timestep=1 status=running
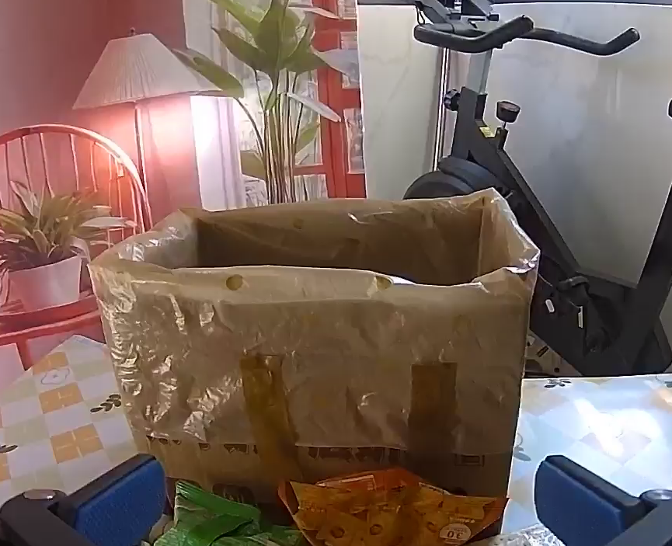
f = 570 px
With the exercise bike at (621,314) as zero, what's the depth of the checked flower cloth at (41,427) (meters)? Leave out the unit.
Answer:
-0.499
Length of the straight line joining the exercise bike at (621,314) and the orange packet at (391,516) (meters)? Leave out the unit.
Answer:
0.956
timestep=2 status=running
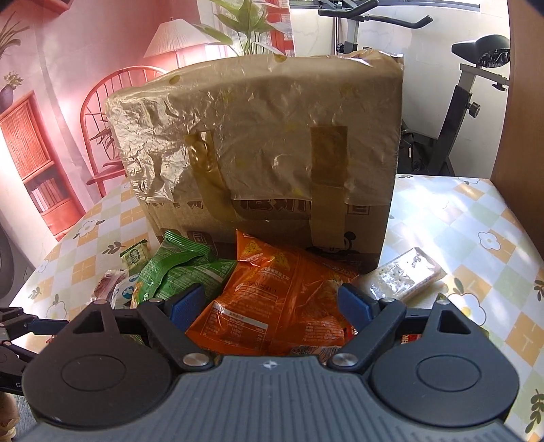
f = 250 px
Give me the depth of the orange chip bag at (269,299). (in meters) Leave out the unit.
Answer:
0.181
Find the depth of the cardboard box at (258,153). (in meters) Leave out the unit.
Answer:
0.206
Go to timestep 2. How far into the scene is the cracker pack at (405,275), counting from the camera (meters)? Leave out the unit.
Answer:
0.236
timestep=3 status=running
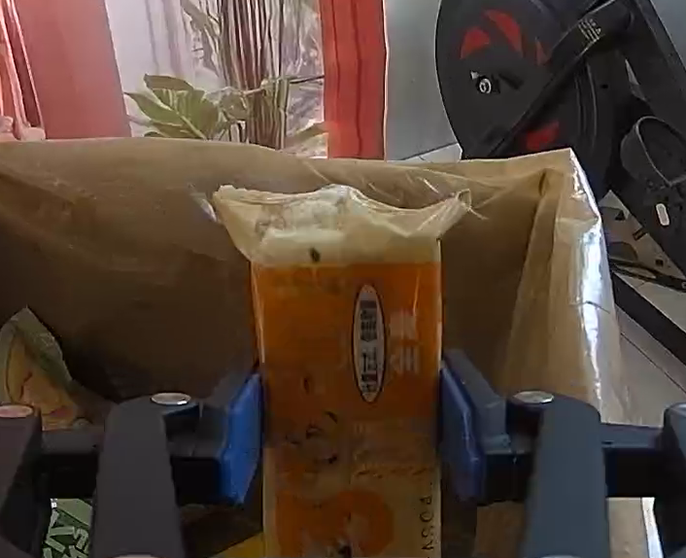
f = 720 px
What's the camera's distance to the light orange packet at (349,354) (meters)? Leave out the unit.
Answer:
0.123
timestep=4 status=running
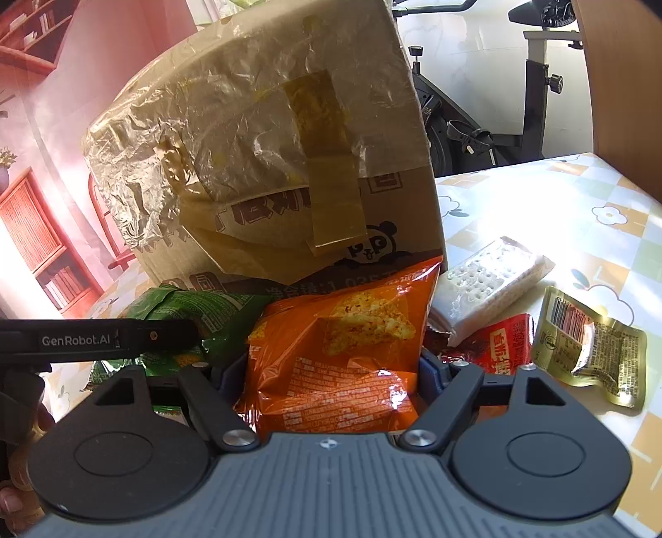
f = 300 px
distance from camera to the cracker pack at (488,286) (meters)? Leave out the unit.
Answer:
0.182
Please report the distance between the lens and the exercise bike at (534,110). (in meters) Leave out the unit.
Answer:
0.626
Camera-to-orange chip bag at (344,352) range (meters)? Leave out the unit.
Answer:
0.113
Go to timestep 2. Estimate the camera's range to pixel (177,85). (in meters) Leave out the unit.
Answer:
0.176
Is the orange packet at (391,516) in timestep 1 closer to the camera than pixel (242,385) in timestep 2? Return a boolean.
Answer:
false
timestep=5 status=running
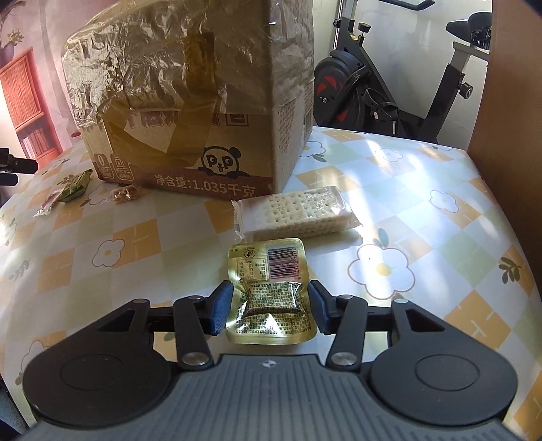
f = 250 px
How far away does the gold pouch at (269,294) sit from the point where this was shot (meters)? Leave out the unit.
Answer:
0.144
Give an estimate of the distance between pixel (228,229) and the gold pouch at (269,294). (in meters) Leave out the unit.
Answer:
0.104
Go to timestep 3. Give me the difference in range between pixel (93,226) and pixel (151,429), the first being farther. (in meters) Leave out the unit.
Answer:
0.185
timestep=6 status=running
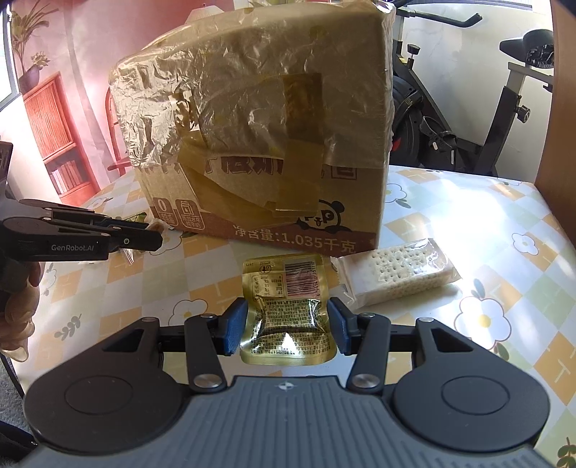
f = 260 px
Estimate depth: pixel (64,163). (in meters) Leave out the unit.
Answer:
0.722
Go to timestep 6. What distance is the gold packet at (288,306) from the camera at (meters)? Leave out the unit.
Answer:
0.146
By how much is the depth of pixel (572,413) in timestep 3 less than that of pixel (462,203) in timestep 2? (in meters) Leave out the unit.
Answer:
0.248
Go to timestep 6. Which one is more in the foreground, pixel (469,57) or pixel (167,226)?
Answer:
pixel (167,226)
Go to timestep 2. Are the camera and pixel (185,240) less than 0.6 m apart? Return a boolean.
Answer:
true
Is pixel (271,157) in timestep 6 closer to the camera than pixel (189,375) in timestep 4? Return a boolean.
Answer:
false
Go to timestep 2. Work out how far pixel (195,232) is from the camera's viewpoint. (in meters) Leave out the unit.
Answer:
0.294
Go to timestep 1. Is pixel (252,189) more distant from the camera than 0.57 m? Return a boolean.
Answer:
true
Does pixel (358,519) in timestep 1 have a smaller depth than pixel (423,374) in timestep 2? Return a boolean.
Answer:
false
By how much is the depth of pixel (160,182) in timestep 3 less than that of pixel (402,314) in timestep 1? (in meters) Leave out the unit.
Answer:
0.078
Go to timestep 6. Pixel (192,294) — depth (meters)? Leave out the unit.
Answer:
0.246
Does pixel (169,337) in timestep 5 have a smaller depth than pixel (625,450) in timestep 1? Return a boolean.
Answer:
true
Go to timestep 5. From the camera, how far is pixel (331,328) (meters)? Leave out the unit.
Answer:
0.092
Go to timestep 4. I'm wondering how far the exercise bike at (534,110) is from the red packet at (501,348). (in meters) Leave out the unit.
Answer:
0.830
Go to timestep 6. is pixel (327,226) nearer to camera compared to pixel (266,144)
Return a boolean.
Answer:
false
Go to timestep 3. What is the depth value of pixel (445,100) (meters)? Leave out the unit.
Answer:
1.355
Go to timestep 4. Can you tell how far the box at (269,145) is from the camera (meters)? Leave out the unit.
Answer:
0.180
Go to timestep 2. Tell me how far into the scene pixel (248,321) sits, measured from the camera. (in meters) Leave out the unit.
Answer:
0.175
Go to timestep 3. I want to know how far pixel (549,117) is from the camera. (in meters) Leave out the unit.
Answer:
1.109
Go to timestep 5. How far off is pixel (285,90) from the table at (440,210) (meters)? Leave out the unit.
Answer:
0.206
